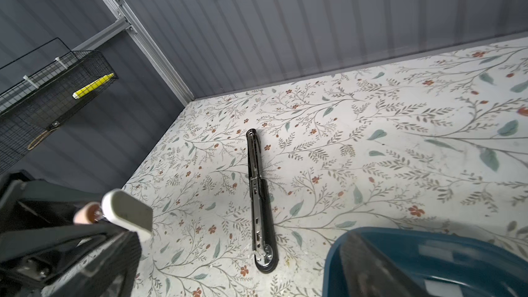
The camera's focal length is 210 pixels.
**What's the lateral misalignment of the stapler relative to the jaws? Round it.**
right 0.03 m

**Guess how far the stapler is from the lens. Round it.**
roughly 0.37 m

